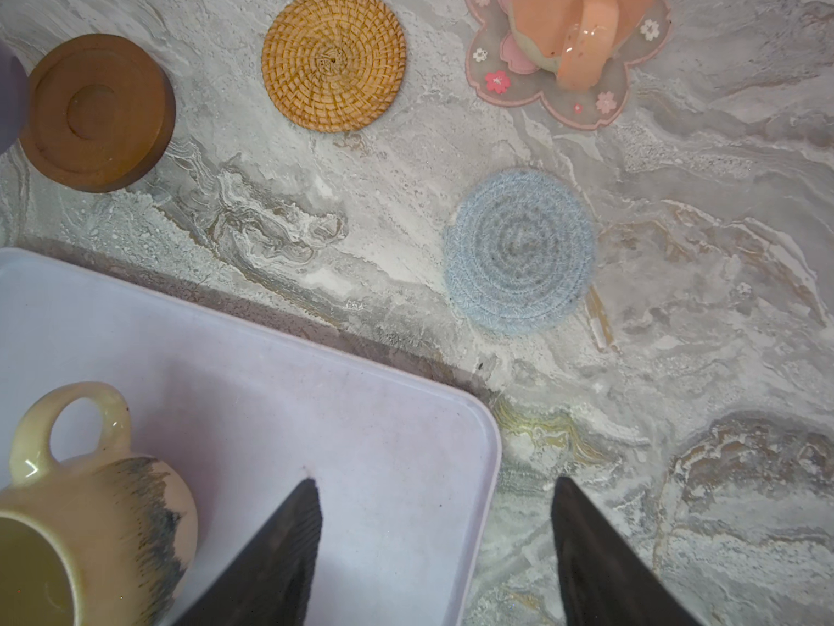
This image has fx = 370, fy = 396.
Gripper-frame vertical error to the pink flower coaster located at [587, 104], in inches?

Move the gripper 3.2 in up.

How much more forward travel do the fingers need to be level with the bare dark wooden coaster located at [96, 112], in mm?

233 mm or so.

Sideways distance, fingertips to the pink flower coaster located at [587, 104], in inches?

Estimate: 4.4 in right.

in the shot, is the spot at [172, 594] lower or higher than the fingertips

In the shot, the spot at [172, 594] appears lower than the fingertips.

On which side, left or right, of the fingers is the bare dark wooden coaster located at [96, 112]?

Pretty sure it's left.

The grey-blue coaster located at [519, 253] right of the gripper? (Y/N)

Y.

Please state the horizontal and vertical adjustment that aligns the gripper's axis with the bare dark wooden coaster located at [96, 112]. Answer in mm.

It's 248 mm left and 75 mm up.

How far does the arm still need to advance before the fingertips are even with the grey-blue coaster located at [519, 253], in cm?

Still 17.8 cm.

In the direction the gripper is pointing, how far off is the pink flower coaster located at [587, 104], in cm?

Roughly 23.6 cm ahead of the tips.

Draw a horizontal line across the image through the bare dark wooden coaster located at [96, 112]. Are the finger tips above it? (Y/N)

N.

